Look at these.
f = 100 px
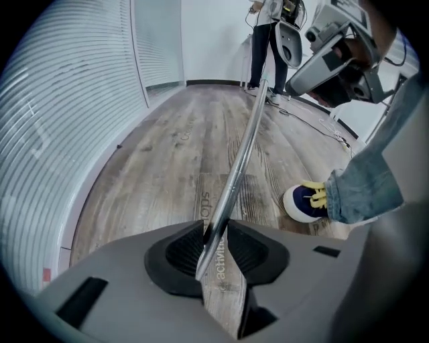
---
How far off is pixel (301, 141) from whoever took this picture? 44.6 centimetres.
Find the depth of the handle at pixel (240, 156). 11.3 centimetres.
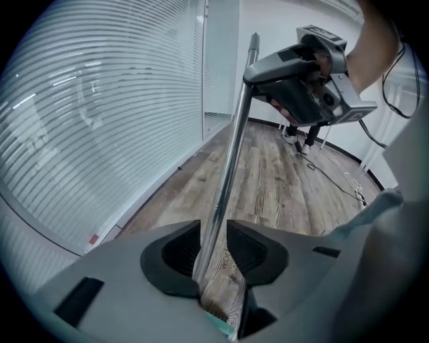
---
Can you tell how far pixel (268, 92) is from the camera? 10.9 centimetres.
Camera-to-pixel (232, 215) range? 43.0 centimetres.
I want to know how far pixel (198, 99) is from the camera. 67.6 centimetres.
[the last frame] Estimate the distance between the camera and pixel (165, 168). 58.7 centimetres.
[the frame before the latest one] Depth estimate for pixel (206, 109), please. 60.3 centimetres.
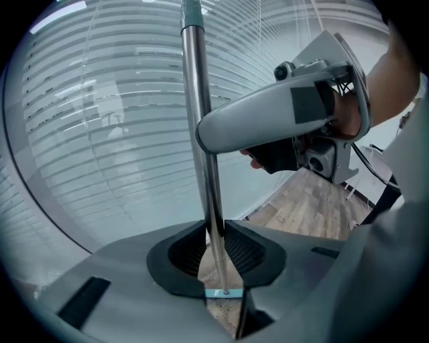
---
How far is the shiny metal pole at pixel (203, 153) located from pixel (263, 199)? 80.8 centimetres.
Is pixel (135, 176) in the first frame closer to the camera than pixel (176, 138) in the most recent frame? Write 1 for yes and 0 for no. 0
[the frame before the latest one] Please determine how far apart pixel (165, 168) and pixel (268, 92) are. 62.0 centimetres.
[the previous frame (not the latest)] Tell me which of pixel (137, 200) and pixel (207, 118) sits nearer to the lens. Pixel (137, 200).
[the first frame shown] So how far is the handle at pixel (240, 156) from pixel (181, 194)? 19.7 centimetres.
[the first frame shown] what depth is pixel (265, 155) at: 35.6 centimetres.
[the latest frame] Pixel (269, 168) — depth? 12.0 centimetres.
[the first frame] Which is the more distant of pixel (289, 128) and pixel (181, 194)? Pixel (289, 128).
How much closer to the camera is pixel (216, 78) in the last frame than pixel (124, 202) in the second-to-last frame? 19.6 centimetres.
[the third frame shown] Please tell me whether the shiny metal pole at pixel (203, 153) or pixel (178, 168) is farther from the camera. Pixel (178, 168).
